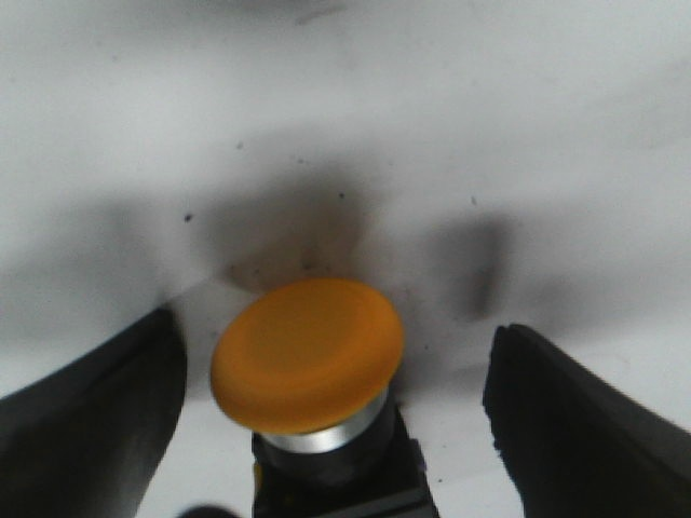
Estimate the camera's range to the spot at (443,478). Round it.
15 cm
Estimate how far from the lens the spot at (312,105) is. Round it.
10 cm
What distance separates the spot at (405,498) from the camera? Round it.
11 cm
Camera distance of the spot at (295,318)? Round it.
11 cm
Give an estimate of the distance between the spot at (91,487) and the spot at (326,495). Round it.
5 cm
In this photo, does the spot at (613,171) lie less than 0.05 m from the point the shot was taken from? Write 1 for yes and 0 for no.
0
